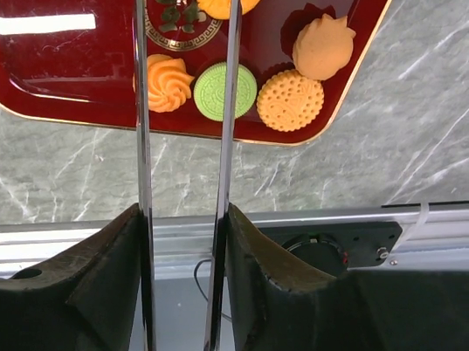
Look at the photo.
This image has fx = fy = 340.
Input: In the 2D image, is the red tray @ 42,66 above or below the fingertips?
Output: above
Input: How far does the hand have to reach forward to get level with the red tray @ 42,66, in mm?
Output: 115 mm
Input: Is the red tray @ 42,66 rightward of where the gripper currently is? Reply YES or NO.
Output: NO
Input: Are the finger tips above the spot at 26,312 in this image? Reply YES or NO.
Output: YES
